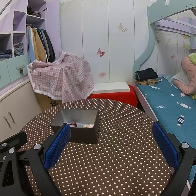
1. Depth of the spot at (187,165) from the viewer? Give it in metres.
0.04 meters
2. How far is the spot at (95,10) from where the picture was taken? Give it in metres.
1.24 meters
3. What's the depth of the spot at (190,45) in this frame? Give it in metres.
1.22 meters
4. How far is it from the spot at (190,45) over to the spot at (95,10)? Give it in metres.
1.79 meters
